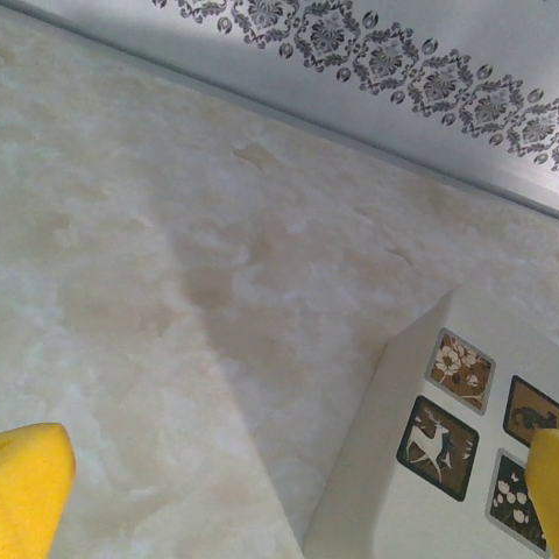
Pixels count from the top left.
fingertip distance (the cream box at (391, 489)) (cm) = 13.5
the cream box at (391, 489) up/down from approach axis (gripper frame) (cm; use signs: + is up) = -10.4
